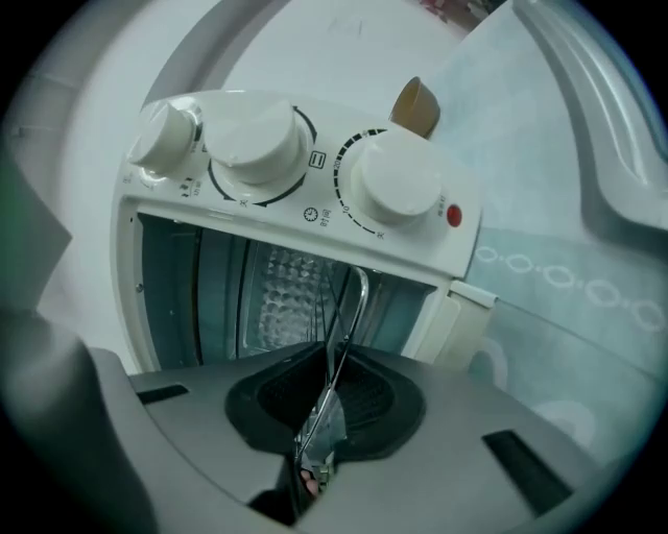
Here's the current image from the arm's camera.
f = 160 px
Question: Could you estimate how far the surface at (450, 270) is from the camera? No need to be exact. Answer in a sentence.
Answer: Looking through the camera, the surface at (450, 270) is about 3 inches away.

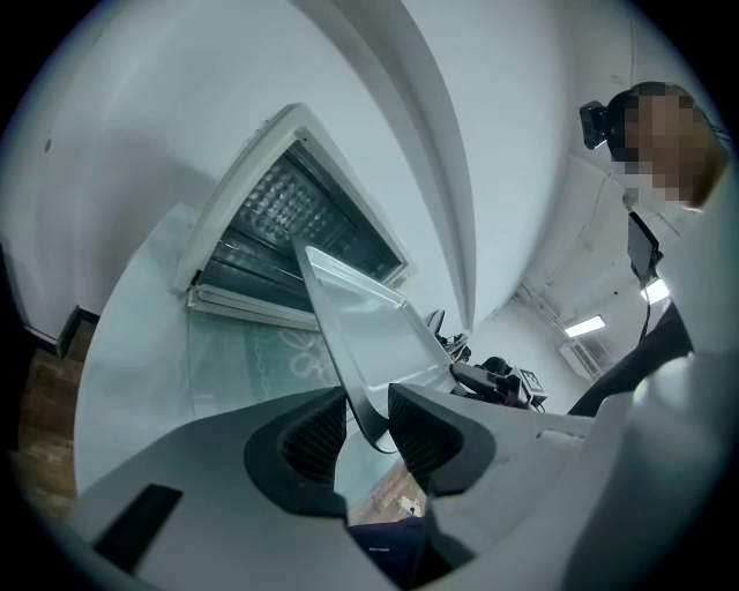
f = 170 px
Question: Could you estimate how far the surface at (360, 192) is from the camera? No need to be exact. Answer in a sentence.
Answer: Looking through the camera, the surface at (360, 192) is about 8 inches away.

